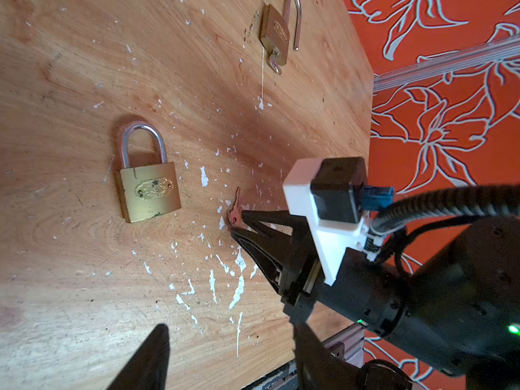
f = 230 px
the closed brass padlock at pixel (x=148, y=195) left-right offset from the fingertips:
Left: 62 millimeters.
remaining stroke from the gripper tips to the closed brass padlock at pixel (x=148, y=195):
108 millimeters.
